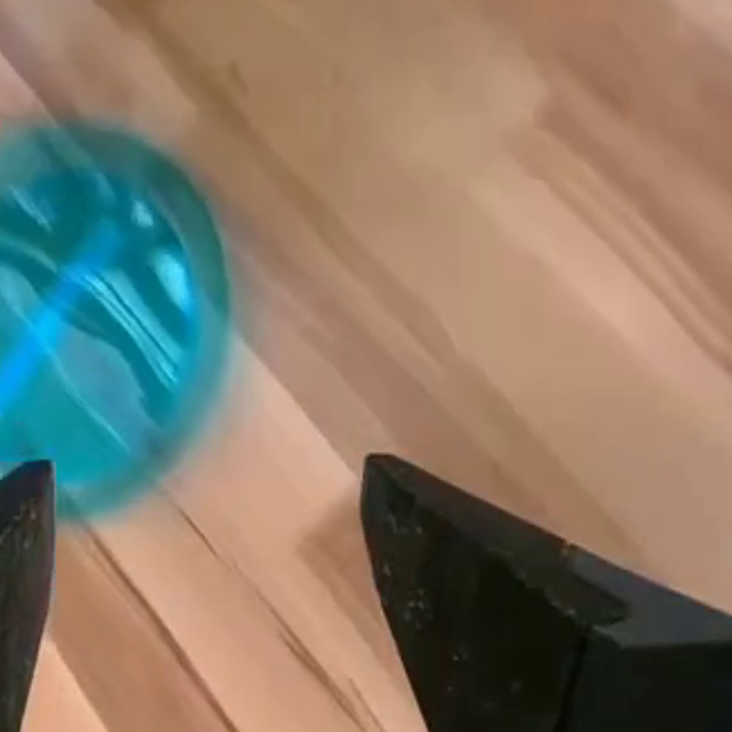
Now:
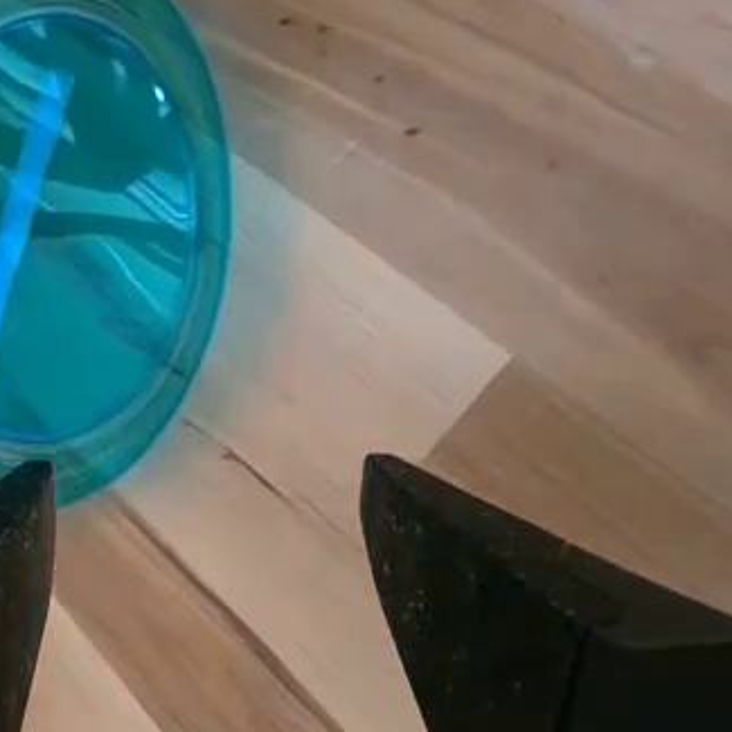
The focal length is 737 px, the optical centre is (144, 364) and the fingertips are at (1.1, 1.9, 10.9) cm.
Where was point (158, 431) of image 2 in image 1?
[136, 491]
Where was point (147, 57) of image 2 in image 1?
[179, 237]
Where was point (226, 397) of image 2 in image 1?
[190, 478]
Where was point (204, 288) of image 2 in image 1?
[189, 406]
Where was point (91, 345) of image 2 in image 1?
[95, 420]
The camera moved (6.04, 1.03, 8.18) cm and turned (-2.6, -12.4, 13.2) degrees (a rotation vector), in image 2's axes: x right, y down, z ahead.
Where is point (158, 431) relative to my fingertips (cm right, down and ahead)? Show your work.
Same point in image 1: (136, 491)
Lens distortion: small
With the camera's turn undone = (136, 491) rotated by (2.6, 12.4, -13.2) degrees = (322, 440)
Shift in x = 322 − 158 = 164 px
Pixels from centre = 322 − 144 = 178 px
Depth = (focal length × move right − pixels from centre × move ahead) ÷ shift = (737 × 6.04 − 178 × 8.18) ÷ 164 = (4451.48 − 1456.04) ÷ 164 = 2995.44 ÷ 164 = 18.3 cm
Right of the camera = (x − centre x) × depth ÷ focal length = (158 − 144) × 18.3 ÷ 737 = 0.3 cm
Down from the camera = (y − centre y) × depth ÷ focal length = (431 − 364) × 18.3 ÷ 737 = 1.7 cm
From the fingertips = (right, down, depth) − fingertips = (0.3, 1.7, 18.3) − (1.1, 1.9, 10.9) = (-0.8, -0.2, 7.4) cm
Would closing now pinch that exact spot? no
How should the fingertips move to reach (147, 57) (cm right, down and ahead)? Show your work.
Same point in image 1: (179, 237)
Lens distortion: small
With the camera's turn undone = (179, 237) rotated by (2.6, 12.4, -13.2) degrees = (307, 174)
Shift in x = 307 − 147 = 160 px
Pixels from centre = 307 − 144 = 163 px
Depth = (focal length × move right − pixels from centre × move ahead) ÷ shift = (737 × 6.04 − 163 × 8.18) ÷ 160 = (4451.48 − 1333.34) ÷ 160 = 3118.14 ÷ 160 = 19.5 cm
Right of the camera = (x − centre x) × depth ÷ focal length = (147 − 144) × 19.5 ÷ 737 = 0.1 cm
Down from the camera = (y − centre y) × depth ÷ focal length = (57 − 364) × 19.5 ÷ 737 = -8.1 cm
From the fingertips = (right, down, depth) − fingertips = (0.1, -8.1, 19.5) − (1.1, 1.9, 10.9) = (-1.0, -10.0, 8.6) cm
Would closing now pinch that exact spot? no
